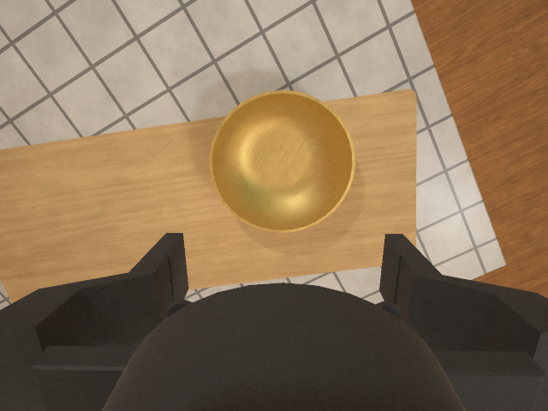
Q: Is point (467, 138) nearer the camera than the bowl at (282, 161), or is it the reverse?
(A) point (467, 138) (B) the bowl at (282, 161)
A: B
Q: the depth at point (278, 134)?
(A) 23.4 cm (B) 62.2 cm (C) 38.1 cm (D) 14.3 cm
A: C
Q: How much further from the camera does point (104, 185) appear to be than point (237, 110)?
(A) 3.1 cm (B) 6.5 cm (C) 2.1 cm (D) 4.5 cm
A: B
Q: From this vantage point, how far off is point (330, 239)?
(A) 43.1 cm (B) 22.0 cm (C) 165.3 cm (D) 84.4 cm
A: A
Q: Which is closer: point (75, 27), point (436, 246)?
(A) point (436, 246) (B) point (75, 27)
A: B
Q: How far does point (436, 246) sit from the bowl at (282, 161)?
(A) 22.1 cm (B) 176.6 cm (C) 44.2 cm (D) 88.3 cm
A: A
